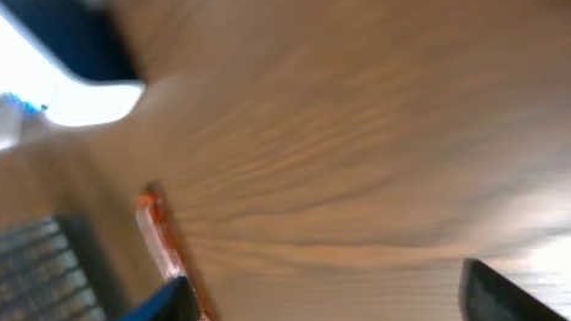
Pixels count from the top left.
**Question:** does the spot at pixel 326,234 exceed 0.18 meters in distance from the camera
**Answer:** yep

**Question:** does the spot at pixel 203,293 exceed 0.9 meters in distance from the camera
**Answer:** nope

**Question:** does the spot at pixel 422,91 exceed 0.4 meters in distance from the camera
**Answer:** nope

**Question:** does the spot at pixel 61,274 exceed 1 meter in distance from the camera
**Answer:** nope

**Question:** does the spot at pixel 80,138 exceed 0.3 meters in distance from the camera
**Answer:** yep

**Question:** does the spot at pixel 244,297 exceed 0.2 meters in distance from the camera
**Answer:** yep

